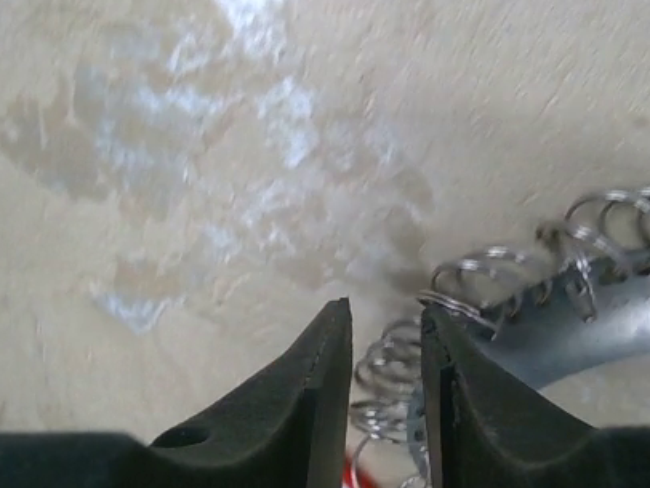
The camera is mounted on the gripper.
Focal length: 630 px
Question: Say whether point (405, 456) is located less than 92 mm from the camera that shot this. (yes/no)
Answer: no

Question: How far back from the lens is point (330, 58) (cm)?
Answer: Roughly 14.8 cm from the viewpoint.

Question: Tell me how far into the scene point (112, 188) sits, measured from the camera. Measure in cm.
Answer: Looks like 18.3 cm.

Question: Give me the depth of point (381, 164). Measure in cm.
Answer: Its depth is about 15.3 cm.

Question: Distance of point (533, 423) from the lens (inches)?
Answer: Approximately 3.0 in.

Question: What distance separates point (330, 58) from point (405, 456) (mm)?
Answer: Close to 114 mm.

